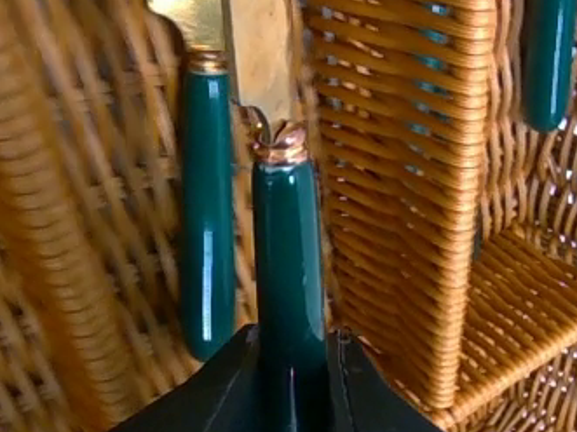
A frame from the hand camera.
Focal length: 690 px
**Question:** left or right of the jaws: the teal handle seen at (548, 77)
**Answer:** right

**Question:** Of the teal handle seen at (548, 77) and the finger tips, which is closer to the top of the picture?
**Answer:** the teal handle seen at (548, 77)

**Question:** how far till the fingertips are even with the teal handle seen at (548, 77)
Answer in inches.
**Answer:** 4.1

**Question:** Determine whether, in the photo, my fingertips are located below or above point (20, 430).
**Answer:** above

